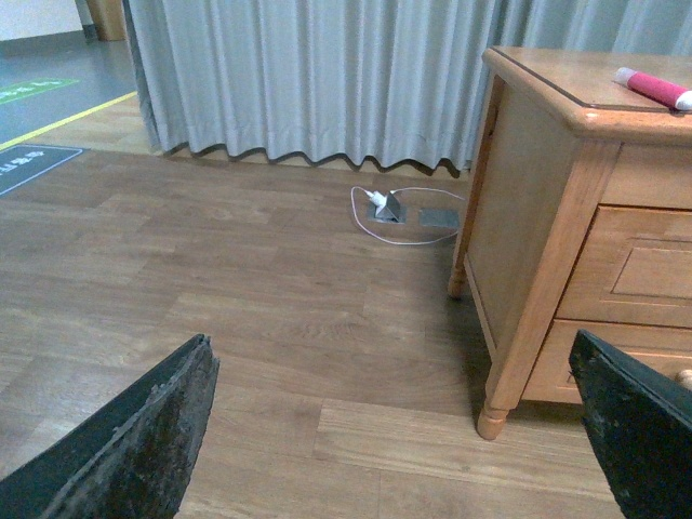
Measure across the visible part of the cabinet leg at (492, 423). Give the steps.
Real size ≈ 3.7 cm
Edges: (478, 419), (503, 426)
Size in pixels = √((503 - 478)² + (426 - 419)²) = 26 px
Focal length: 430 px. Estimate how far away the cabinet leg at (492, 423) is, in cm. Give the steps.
Depth = focal length · real size / size in pixels = 430 · 3.7 / 26 = 61.2 cm
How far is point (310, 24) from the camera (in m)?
1.34
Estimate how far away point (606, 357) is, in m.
0.09
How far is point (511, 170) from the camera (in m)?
0.60
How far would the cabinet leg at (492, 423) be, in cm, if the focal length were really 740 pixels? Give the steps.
Depth = focal length · real size / size in pixels = 740 · 3.7 / 26 = 105.3 cm
